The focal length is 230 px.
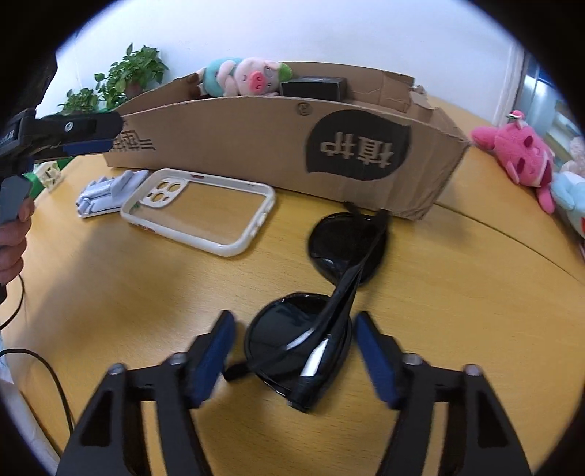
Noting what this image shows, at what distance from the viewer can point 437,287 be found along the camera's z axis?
13.4 centimetres

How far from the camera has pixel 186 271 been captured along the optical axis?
0.470ft

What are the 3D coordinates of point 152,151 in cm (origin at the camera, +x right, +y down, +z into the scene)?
(-15.7, -11.2, 19.4)

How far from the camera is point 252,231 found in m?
0.157

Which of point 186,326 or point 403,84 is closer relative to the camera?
point 186,326

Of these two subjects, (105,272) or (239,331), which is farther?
(105,272)

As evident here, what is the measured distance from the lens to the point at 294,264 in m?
0.147

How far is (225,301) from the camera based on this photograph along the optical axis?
0.131 meters

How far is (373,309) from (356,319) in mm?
23

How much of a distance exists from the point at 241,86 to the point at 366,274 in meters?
0.405

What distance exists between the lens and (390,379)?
0.066m

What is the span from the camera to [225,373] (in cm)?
10.3

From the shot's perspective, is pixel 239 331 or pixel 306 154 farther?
pixel 306 154

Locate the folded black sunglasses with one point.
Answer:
(322, 319)

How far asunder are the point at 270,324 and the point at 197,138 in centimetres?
16.0

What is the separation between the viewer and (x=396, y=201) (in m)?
0.153

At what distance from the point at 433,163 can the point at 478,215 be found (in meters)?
0.125

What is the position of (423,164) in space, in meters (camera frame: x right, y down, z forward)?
(0.085, -0.058, 0.121)
